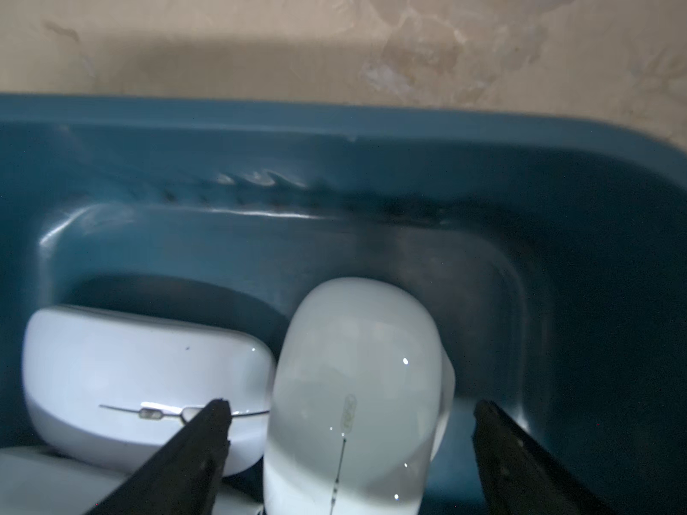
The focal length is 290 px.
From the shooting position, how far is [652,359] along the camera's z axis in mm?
70

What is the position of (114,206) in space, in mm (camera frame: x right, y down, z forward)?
(-100, -21, 130)

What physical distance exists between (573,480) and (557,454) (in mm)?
56

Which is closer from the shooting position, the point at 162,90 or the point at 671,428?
the point at 671,428

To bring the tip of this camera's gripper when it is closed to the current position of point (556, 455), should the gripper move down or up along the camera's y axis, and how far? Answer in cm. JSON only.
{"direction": "down", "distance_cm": 1.8}

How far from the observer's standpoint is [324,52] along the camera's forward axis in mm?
118

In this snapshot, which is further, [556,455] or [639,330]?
[556,455]

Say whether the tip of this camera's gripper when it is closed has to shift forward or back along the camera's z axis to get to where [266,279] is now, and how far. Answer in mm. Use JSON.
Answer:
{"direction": "forward", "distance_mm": 31}

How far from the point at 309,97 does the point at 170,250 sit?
0.284 ft

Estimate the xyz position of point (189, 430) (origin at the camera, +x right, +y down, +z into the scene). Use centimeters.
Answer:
(-4.2, 4.4, 8.0)

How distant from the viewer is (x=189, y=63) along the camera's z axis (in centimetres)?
12.6

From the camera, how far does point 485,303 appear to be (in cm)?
11.7

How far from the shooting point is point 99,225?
132 mm

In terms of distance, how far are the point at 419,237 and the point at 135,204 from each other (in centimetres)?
12.3

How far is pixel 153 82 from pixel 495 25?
0.474ft

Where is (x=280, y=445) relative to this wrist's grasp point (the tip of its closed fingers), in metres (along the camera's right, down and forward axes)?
(-0.025, 0.010, 0.004)

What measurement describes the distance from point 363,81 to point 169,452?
13.0 centimetres

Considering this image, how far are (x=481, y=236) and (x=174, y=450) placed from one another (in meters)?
0.117

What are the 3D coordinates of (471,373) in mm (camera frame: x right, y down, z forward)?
(54, 45, 120)

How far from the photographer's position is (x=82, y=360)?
0.113 metres

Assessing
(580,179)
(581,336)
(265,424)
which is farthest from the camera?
(265,424)

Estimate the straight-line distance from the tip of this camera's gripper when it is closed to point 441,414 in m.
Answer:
0.031

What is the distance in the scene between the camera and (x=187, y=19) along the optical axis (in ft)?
0.413

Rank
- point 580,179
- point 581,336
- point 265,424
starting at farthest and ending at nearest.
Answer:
1. point 265,424
2. point 581,336
3. point 580,179

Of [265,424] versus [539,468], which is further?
[265,424]

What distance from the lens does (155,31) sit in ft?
0.420

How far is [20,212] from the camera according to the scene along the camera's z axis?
0.400 ft
